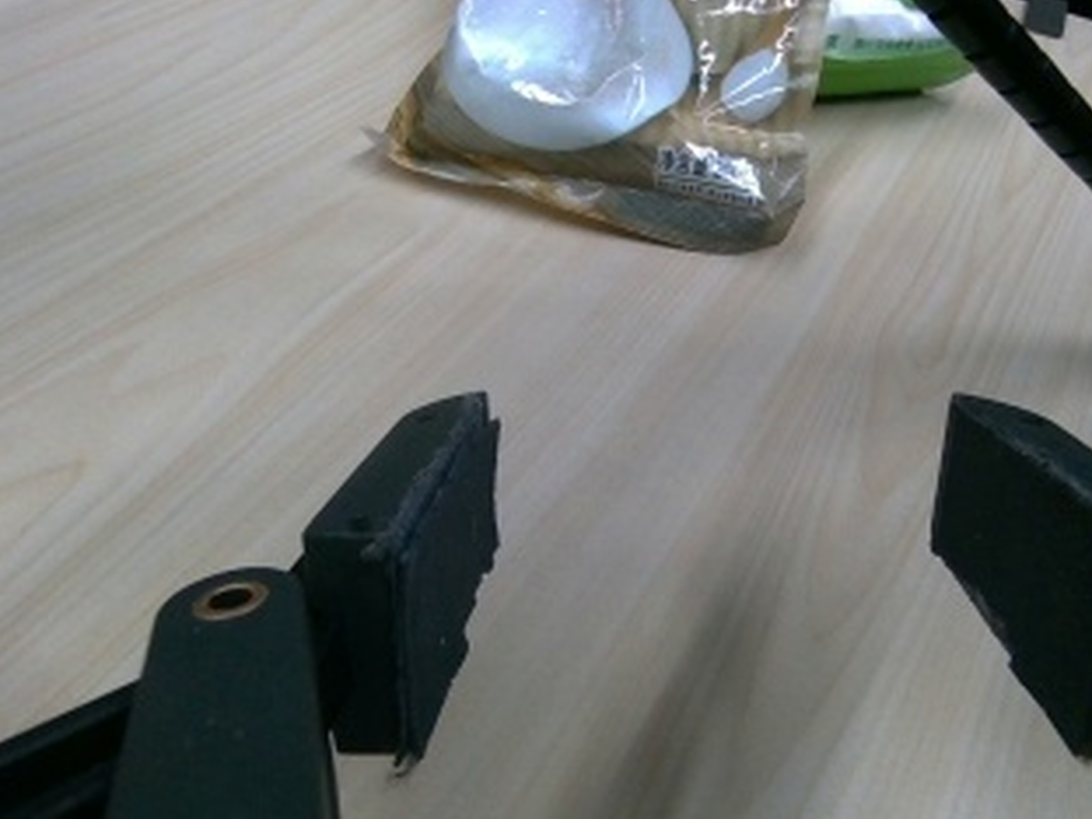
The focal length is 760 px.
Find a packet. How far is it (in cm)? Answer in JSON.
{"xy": [610, 92], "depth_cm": 24.2}
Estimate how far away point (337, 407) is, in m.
0.197
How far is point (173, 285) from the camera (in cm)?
21.9
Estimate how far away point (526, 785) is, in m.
0.145
